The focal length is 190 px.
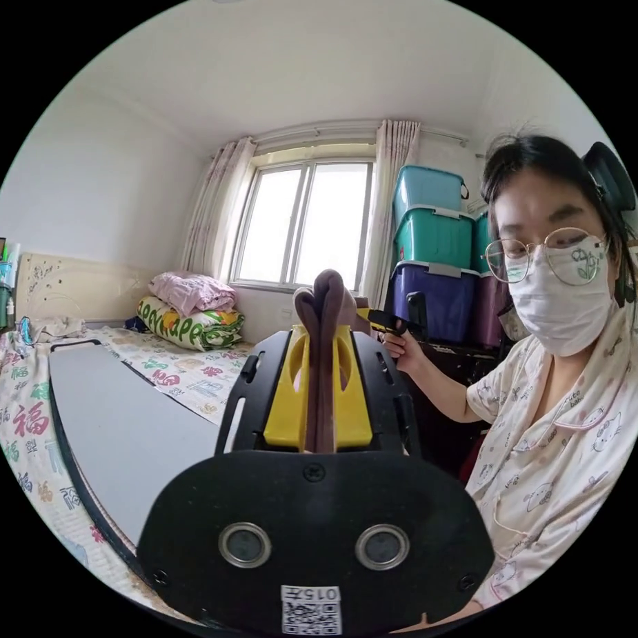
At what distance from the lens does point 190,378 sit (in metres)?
1.062

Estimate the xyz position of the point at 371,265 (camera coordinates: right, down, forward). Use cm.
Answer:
(47.2, -48.0, 167.1)

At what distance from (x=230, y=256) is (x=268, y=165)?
1582 mm

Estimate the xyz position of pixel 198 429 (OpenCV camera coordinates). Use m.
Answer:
(-0.475, 0.432, 0.603)

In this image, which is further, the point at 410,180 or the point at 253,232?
the point at 253,232

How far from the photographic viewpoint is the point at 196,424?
625 millimetres

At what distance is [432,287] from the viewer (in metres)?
1.089

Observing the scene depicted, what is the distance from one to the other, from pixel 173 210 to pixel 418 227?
3332 mm

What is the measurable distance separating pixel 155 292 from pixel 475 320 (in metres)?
3.114

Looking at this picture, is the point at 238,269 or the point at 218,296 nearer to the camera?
the point at 218,296

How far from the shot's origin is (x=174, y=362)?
1.235 m

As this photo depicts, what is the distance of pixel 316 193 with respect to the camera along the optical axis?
7.390ft

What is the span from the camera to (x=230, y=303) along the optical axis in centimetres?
210.2

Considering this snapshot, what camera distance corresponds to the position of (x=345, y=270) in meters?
2.174

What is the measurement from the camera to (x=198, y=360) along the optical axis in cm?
141.9

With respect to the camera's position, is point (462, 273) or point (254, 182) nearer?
point (462, 273)

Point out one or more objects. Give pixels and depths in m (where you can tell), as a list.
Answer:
- brown long sleeve [323, 307]
- grey folding board [123, 425]
- bed [186, 373]: 1.108 m

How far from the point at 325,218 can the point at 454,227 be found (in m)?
1.579
